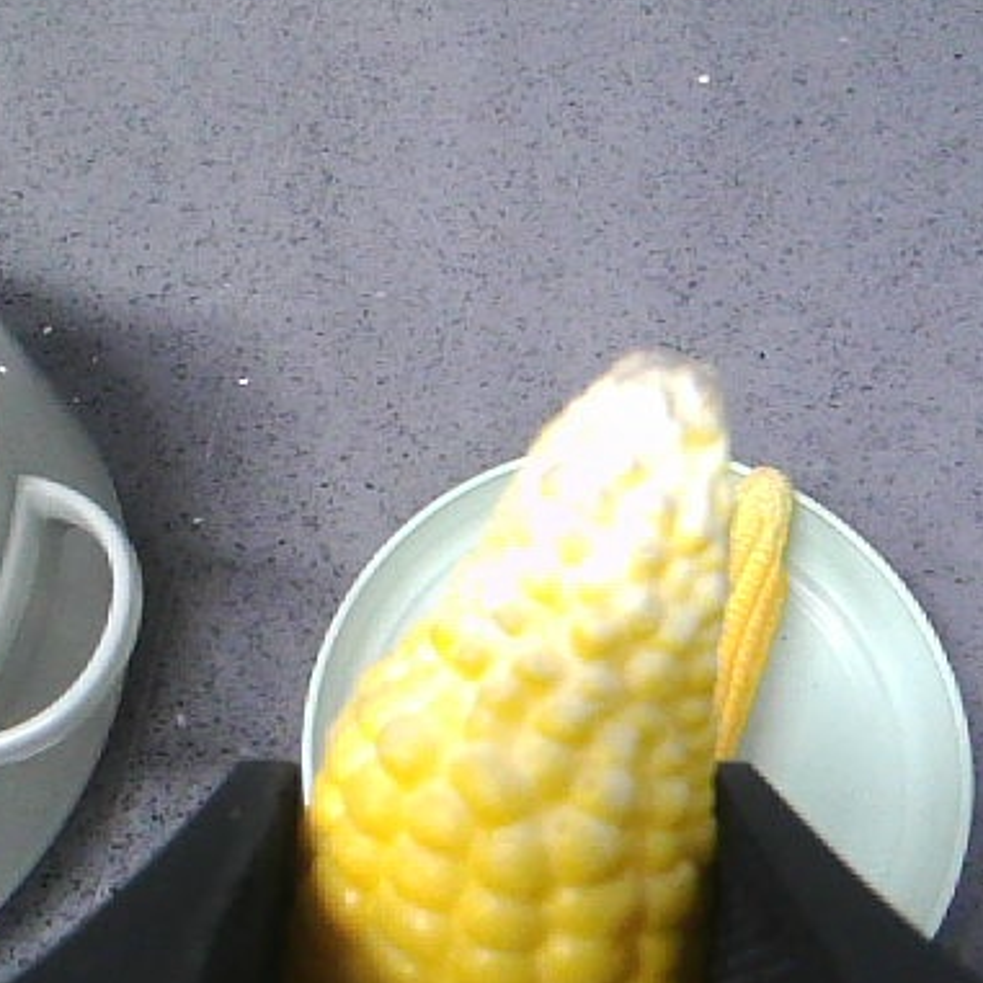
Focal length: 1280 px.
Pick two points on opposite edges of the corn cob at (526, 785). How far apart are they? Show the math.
Actual size: about 3.3 cm
Endpoints: (326, 758), (709, 810)
Size in pixels = sqrt((709 - 326)^2 + (810 - 758)^2) = 387 px
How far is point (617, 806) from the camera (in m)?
0.101
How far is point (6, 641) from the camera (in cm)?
31.4
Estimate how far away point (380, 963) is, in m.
0.100
